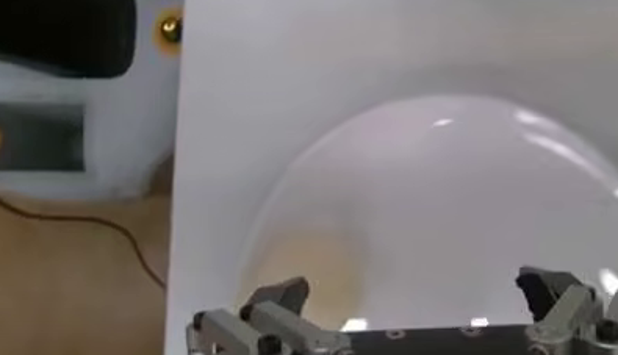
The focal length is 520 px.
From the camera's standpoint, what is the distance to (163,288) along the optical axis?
115.3 centimetres

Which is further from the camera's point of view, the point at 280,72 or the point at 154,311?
the point at 154,311

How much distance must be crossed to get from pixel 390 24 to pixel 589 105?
0.572 ft

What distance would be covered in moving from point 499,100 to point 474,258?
0.12 metres

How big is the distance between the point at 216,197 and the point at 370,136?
12.6cm

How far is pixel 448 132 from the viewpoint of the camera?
0.38m

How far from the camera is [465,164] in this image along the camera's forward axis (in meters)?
0.38

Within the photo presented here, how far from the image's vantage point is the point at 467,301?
1.252 ft

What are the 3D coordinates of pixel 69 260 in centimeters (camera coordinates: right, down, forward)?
(-49.9, 17.5, 117.9)

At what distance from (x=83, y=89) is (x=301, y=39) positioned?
64.1 cm

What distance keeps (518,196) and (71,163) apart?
796mm

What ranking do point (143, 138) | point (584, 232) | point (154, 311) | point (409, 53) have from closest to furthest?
point (584, 232)
point (409, 53)
point (143, 138)
point (154, 311)

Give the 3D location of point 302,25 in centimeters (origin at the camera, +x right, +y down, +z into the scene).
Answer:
(-0.4, -12.2, 41.8)

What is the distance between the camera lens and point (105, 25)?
0.92 meters

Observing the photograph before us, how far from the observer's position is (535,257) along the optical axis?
1.231ft

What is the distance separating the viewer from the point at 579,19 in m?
0.39

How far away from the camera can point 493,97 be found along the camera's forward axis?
39.6 cm

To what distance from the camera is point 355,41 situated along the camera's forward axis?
0.41 m

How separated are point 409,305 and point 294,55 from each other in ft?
0.71

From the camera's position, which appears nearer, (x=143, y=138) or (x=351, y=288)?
(x=351, y=288)

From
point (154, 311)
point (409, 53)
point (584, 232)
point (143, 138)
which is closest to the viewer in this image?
point (584, 232)

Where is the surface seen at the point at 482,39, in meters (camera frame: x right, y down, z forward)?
(0.141, -0.112, 0.401)

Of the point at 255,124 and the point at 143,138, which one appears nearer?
the point at 255,124
